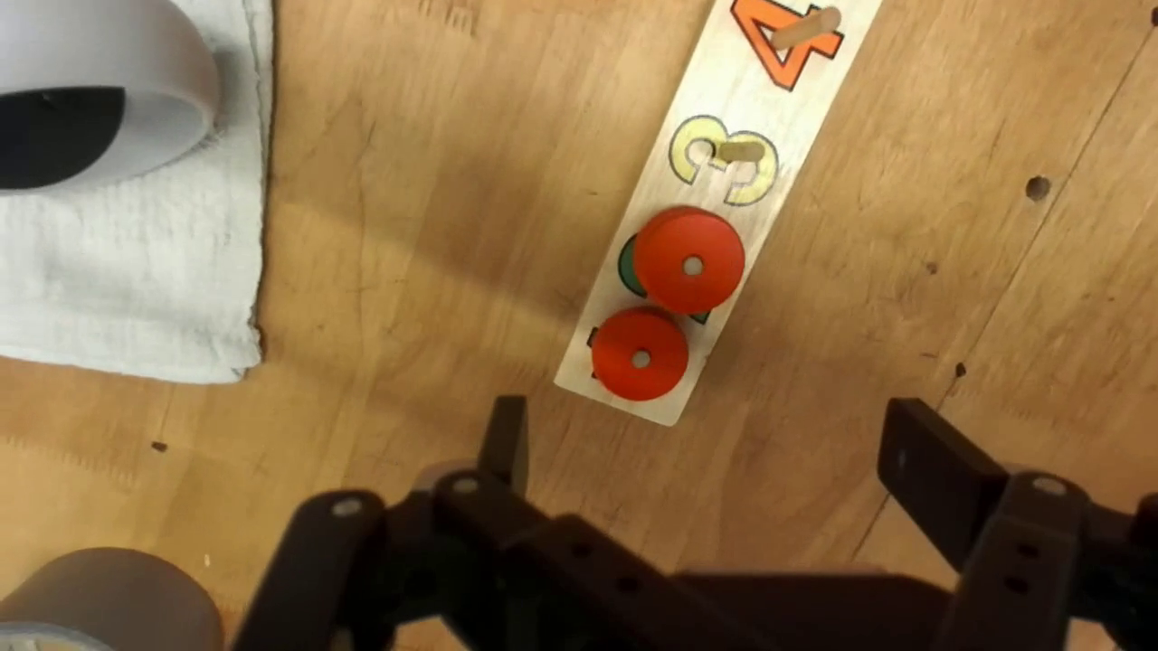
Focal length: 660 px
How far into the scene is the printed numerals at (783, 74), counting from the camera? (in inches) 9.2 in
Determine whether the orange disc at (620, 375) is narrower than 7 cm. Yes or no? yes
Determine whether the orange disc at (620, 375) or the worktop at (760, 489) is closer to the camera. the orange disc
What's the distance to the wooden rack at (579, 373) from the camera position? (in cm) 26.8 cm
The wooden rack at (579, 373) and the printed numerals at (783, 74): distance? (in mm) 134 mm
